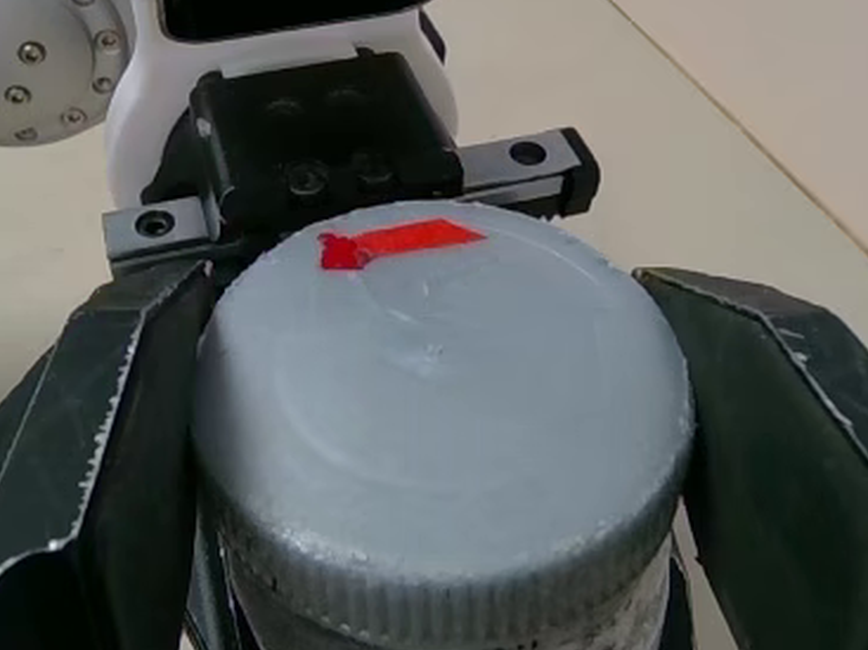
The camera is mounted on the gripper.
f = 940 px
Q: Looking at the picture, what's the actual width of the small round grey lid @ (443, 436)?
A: 4.3 centimetres
